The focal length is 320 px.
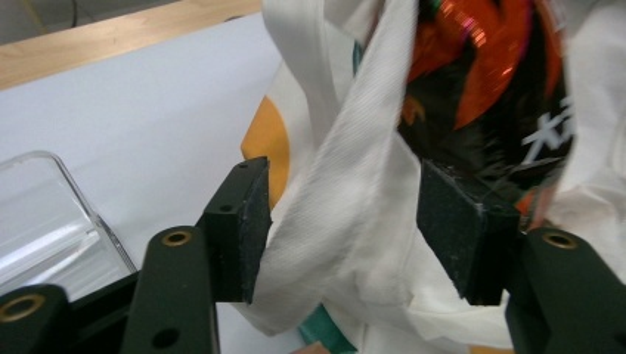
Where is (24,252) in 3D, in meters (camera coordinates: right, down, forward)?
(-0.177, 0.047, 0.196)

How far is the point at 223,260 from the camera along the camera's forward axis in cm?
7.7

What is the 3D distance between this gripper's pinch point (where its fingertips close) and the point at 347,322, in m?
0.105

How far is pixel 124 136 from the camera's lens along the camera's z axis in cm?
25.2

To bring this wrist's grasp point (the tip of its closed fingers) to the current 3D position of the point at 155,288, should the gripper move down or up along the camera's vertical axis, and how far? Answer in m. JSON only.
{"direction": "down", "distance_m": 0.019}

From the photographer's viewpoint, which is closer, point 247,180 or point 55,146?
point 247,180

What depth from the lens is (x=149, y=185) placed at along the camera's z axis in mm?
232

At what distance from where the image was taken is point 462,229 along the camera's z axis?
7.7cm

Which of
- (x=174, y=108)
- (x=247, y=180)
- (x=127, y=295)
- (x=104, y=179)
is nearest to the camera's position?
(x=127, y=295)

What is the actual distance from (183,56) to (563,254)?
1.090ft

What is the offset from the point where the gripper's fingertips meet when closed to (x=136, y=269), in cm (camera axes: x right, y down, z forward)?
(-12.0, 5.6, 8.8)

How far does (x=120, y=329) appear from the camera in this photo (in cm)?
6.5

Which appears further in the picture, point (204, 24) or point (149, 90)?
point (204, 24)

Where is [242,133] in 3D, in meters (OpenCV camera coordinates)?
(-0.058, -0.037, 0.268)

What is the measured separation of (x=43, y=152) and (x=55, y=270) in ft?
0.304

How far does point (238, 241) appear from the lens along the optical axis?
0.075 m

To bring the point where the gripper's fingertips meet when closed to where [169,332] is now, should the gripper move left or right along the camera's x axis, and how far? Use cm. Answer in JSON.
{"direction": "left", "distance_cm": 3.3}

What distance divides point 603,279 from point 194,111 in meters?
0.277

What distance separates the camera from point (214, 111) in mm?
278

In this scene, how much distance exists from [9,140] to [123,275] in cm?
14.7

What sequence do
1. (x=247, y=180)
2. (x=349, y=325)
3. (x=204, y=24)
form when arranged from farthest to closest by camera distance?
(x=204, y=24) → (x=349, y=325) → (x=247, y=180)

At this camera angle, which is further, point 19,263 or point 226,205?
point 19,263

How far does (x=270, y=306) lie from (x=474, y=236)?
0.214 feet

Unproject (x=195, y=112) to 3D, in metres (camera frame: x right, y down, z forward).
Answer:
(-0.101, -0.055, 0.274)

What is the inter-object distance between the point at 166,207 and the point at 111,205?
0.036m

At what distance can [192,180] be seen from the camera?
9.36 inches

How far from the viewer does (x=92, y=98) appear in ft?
0.886
